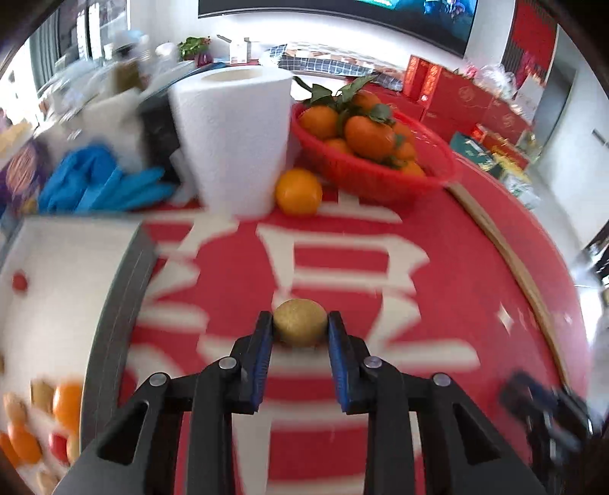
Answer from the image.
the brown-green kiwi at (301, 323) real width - 2.6 centimeters
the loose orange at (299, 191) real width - 3.4 centimeters
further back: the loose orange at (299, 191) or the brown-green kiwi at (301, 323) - the loose orange
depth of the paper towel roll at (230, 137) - 12.1 centimeters
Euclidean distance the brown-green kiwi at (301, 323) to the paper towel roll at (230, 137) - 11.1 centimeters
